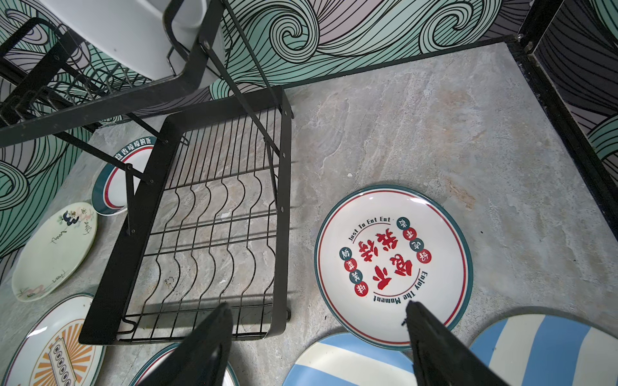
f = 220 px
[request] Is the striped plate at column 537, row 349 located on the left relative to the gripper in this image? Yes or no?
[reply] no
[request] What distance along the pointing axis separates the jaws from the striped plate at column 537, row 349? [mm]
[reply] roughly 78 mm
